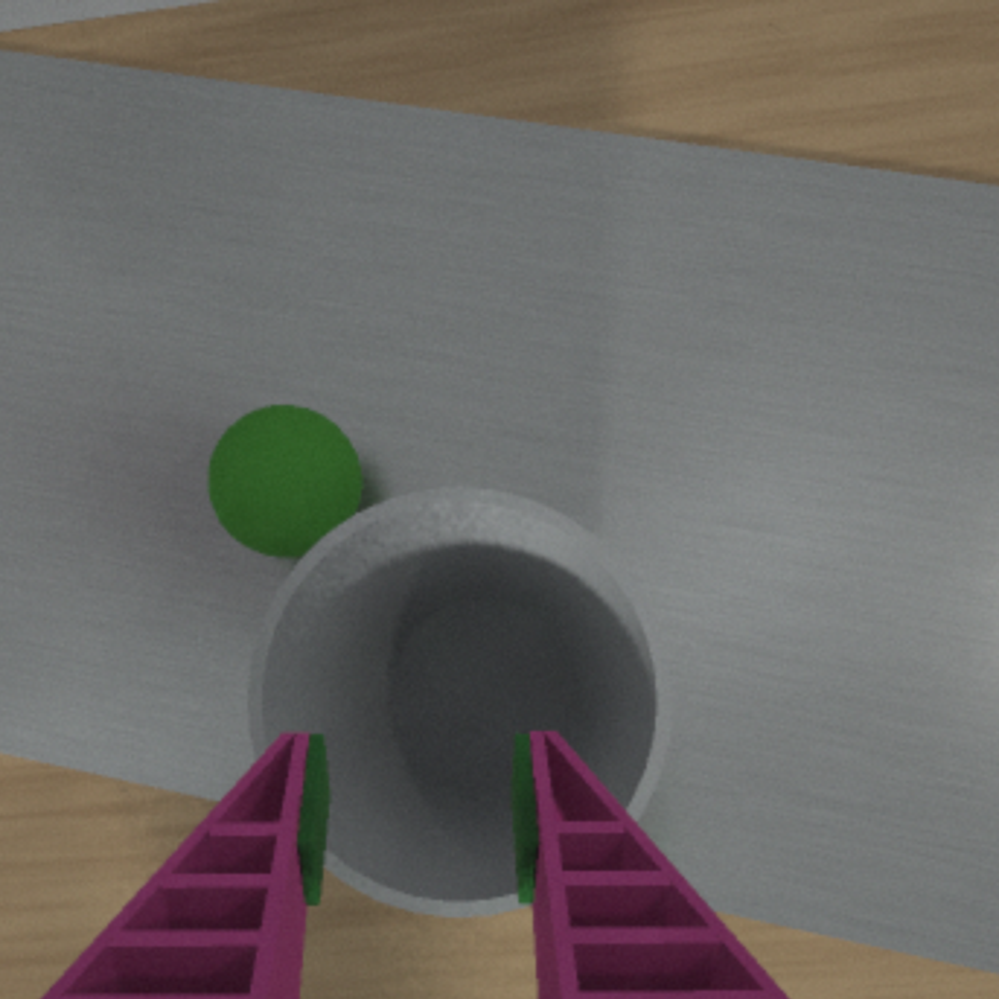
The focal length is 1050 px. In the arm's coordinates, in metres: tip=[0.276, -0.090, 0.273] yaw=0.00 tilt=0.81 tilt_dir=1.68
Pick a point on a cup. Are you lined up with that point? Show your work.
Cup: pixel (452, 680)
Going straight down, the gripper lands at: (496, 714)
Error right in the picture: about -0.013 m
Error up in the picture: about 0.010 m
Picture right, in the arm's axes = (cos(yaw), sin(yaw)) = (cos(0.00), sin(0.00)) = (1.000, 0.000)
Picture up, in the arm's axes = (-sin(yaw), cos(yaw)) = (0.000, 1.000)
Move = error right * picture right + error up * picture up = -0.013 * (1.000, 0.000) + 0.010 * (0.000, 1.000) = (-0.013, 0.010) m
New position = tip + move = (0.276, -0.090) + (-0.013, 0.010) = (0.263, -0.080) m
Length of the move = sqrt((-0.013)^2 + 0.010^2) = 0.016 m
Lined up (within 0.02 m)? 0.016 < 0.02, so yes
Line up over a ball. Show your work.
Ball: pixel (283, 479)
Going straight down, the gripper lands at: (496, 714)
Error right in the picture: about -0.053 m
Error up in the picture: about 0.062 m
Picture right, in the arm's axes = (cos(yaw), sin(yaw)) = (cos(0.00), sin(0.00)) = (1.000, 0.000)
Picture up, in the arm's axes = (-sin(yaw), cos(yaw)) = (0.000, 1.000)
Move = error right * picture right + error up * picture up = -0.053 * (1.000, 0.000) + 0.062 * (0.000, 1.000) = (-0.053, 0.062) m
New position = tip + move = (0.276, -0.090) + (-0.053, 0.062) = (0.223, -0.028) m
Length of the move = sqrt((-0.053)^2 + 0.062^2) = 0.082 m
Lined up already (within 0.02 m)? 0.082 >= 0.02, so no
